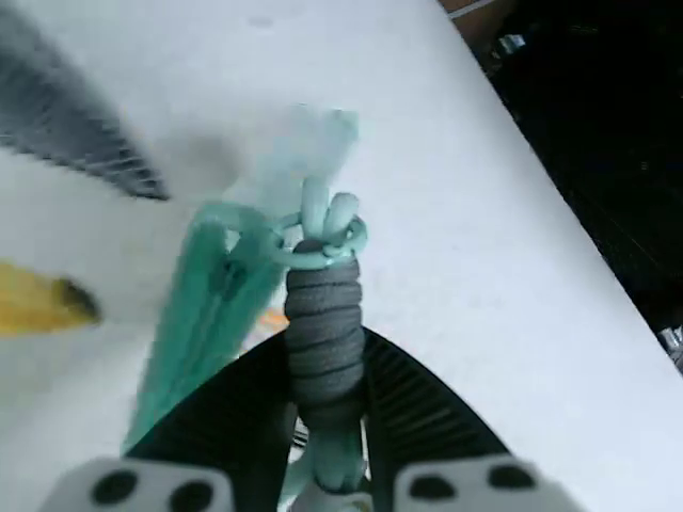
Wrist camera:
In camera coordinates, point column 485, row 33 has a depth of 1420 mm.
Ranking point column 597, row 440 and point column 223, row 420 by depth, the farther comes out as point column 597, row 440.
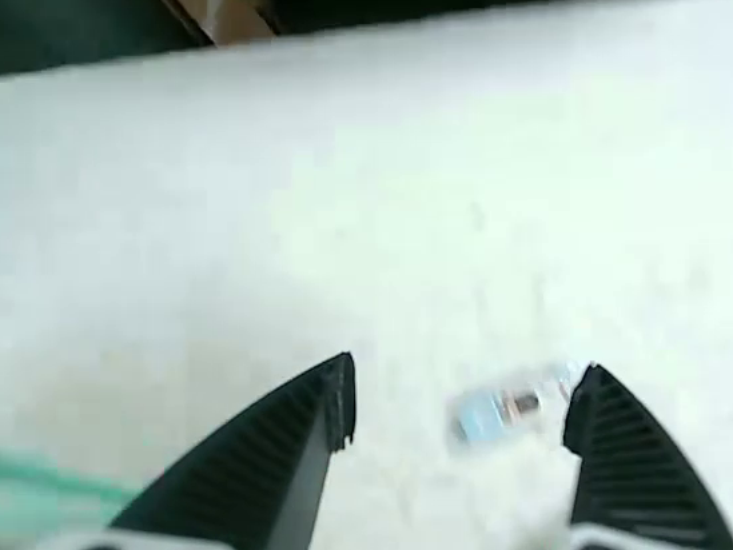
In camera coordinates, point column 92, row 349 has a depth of 365 mm.
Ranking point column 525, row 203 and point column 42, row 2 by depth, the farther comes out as point column 42, row 2.
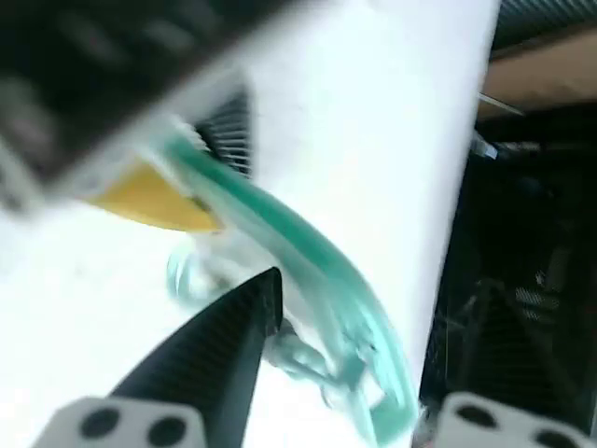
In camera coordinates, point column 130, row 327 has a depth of 309 mm.
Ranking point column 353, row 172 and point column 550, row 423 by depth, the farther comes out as point column 353, row 172.
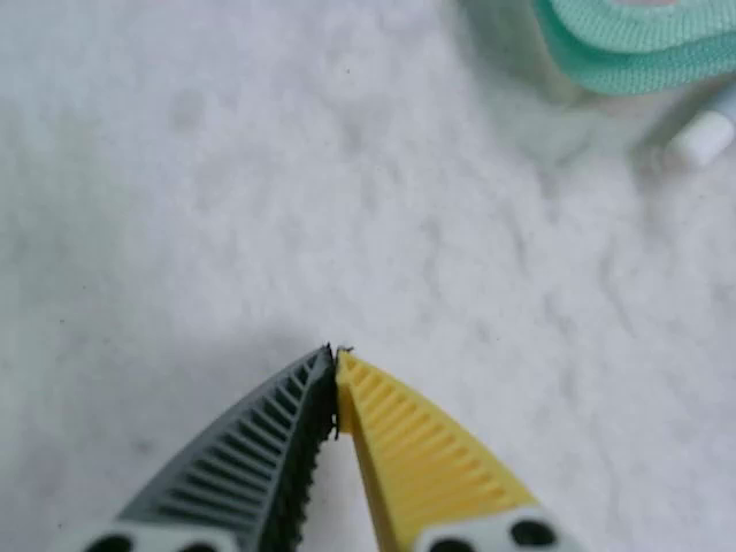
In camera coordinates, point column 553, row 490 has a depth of 133 mm.
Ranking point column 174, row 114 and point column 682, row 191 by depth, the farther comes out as point column 174, row 114.
